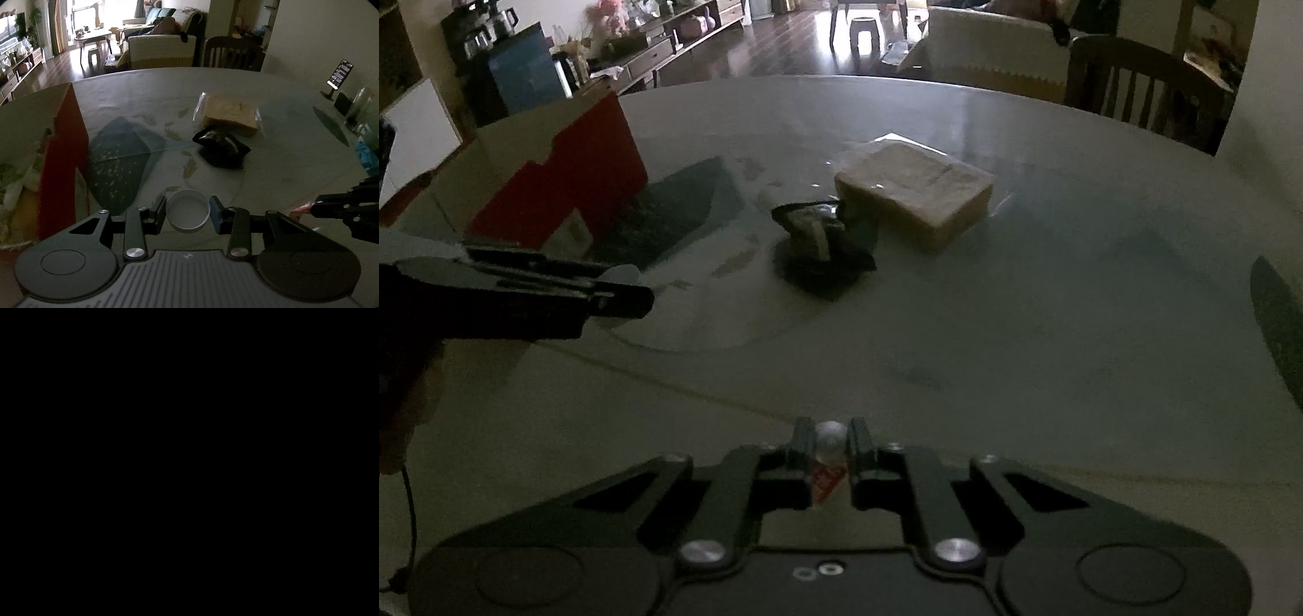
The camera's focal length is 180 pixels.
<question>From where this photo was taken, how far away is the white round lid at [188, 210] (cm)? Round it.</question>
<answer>14 centimetres</answer>
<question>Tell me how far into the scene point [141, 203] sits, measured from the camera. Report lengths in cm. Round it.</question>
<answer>21 centimetres</answer>
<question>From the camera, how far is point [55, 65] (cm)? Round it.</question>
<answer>237 centimetres</answer>
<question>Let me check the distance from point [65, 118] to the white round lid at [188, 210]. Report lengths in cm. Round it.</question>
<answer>16 centimetres</answer>
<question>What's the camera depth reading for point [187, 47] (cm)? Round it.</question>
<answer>159 centimetres</answer>
